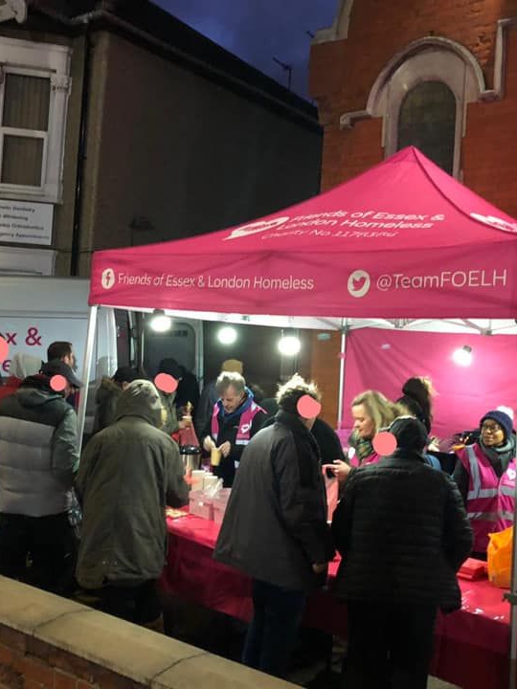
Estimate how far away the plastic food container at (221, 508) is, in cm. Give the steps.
Edge pixels: (227, 488), (217, 524)
True size ≈ 25.5 cm
Apparent size = √((227 − 217)² + (524 − 488)²) = 37 px
Focal length ≈ 740 px
Distance from the camera = focal length × true size ÷ apparent size = 740 × 25.5 ÷ 37 = 510.0 cm
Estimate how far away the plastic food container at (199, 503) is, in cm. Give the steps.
Edge pixels: (200, 491), (200, 517)
True size ≈ 18.3 cm
Apparent size = 517 − 491 = 26 px
Distance from the camera = focal length × true size ÷ apparent size = 740 × 18.3 ÷ 26 = 520.8 cm
